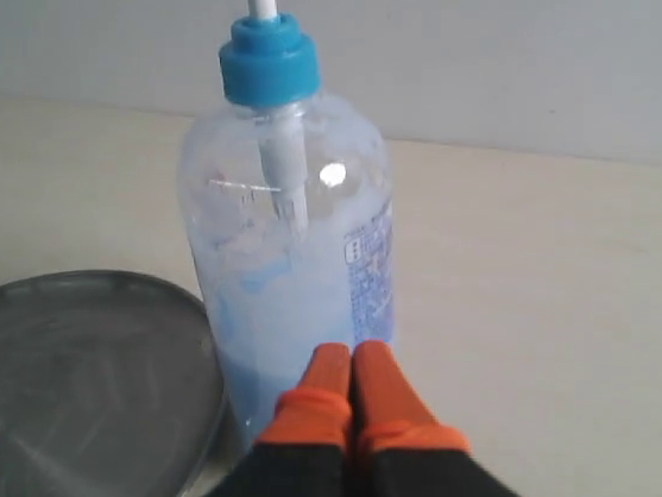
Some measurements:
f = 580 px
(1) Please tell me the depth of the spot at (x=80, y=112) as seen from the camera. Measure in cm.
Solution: 75.2
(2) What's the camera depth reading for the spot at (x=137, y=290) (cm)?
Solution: 43.4
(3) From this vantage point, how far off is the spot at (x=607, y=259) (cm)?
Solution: 43.5
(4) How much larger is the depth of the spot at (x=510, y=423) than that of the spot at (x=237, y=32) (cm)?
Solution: 12.5
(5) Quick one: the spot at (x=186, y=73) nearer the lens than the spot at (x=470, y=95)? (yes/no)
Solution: No.
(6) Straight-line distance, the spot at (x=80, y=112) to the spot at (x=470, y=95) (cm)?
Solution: 49.2
